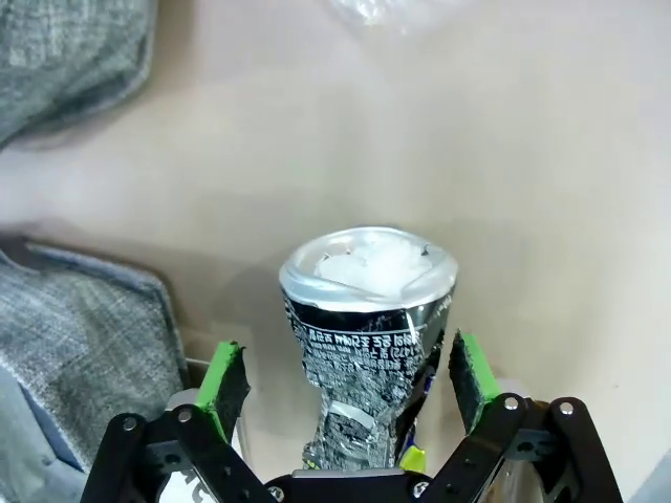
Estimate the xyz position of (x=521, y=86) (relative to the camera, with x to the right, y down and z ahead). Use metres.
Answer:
(0.069, -0.064, 0.121)

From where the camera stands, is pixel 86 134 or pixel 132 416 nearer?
pixel 132 416

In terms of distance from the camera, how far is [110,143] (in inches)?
5.93

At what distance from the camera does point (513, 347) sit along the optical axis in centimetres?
16.2

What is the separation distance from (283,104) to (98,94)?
81mm

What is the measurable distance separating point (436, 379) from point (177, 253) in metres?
0.136

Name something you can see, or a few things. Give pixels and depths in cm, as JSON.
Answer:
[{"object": "dark can", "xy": [367, 313], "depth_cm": 10.4}]

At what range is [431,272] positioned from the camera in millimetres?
112

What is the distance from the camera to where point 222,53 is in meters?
0.131

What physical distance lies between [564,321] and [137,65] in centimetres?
21.5

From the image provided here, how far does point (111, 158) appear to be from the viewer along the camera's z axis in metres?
0.154

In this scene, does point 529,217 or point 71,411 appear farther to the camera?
point 529,217

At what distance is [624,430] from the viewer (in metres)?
0.175

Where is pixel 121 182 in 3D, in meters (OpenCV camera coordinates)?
(-0.101, -0.036, 0.158)

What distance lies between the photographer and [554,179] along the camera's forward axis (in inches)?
5.21

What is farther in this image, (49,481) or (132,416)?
(49,481)

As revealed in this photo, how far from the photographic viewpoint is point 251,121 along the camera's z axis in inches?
5.53

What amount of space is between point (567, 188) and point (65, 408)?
20.6cm
